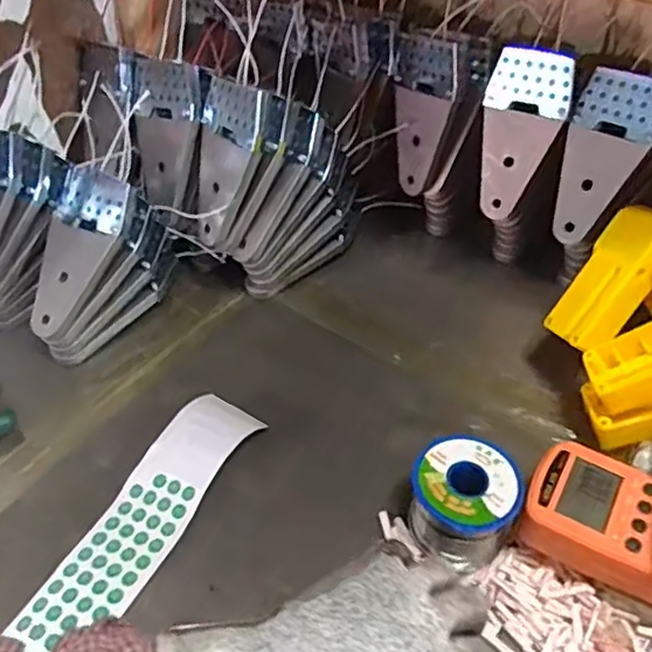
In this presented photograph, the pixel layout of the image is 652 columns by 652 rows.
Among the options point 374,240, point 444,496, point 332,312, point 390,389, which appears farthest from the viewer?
point 374,240

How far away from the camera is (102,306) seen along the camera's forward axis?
0.546m

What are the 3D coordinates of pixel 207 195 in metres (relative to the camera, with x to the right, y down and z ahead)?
(-0.101, -0.111, 0.560)

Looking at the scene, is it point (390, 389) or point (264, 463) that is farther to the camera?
point (390, 389)

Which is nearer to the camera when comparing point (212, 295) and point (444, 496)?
point (444, 496)

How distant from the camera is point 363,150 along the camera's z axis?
63.5cm

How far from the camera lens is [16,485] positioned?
46.7cm

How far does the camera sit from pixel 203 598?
41.8cm

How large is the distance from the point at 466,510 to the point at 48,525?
279 mm

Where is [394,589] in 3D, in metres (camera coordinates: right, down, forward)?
(0.034, 0.133, 0.336)

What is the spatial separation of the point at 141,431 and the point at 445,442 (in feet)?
0.744

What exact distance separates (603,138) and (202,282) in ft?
1.193

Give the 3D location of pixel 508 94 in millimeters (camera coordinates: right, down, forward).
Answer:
(153, -194, 559)

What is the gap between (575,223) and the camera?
56.2cm

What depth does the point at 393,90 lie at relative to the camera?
23.34 inches

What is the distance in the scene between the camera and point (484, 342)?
0.578 meters

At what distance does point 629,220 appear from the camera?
481mm

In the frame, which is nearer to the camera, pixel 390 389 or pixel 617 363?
pixel 617 363

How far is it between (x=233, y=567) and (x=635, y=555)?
0.791 feet

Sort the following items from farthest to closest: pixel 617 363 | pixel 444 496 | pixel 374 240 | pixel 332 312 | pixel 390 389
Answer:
pixel 374 240, pixel 332 312, pixel 390 389, pixel 617 363, pixel 444 496

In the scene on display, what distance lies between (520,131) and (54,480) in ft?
1.516

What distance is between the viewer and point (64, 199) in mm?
546

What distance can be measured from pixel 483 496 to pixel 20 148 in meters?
0.426
